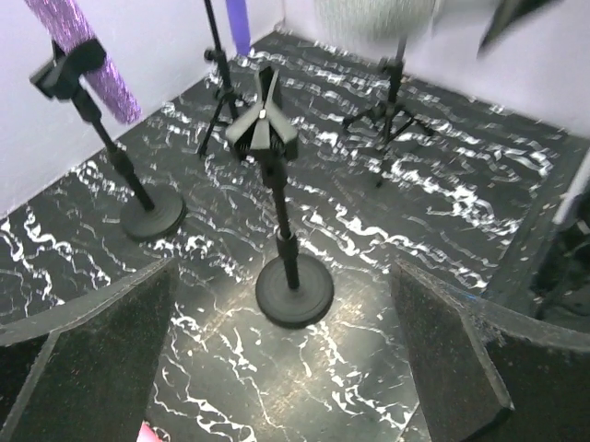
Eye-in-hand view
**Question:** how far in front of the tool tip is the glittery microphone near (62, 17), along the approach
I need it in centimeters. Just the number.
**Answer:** 31.2

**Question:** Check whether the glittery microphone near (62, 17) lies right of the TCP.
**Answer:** no

